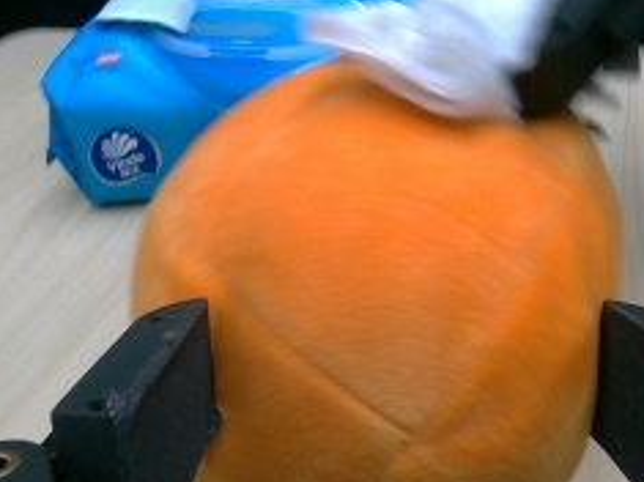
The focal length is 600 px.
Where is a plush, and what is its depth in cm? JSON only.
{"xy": [387, 236], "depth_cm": 8.5}
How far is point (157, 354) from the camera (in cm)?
7.4
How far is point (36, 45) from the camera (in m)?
0.509
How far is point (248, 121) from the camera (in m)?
0.101
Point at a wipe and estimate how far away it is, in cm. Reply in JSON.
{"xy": [442, 45], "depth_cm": 10.6}
